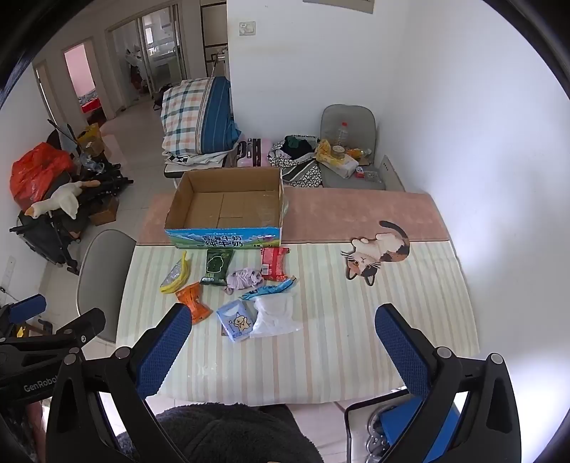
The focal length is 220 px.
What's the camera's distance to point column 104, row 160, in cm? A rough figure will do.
roughly 163 cm
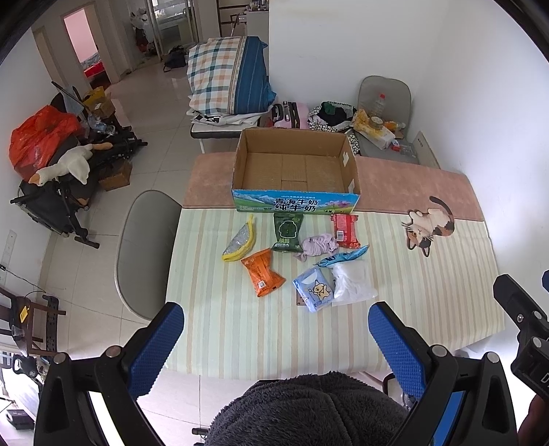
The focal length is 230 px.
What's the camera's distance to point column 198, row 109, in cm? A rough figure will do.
roughly 120 cm
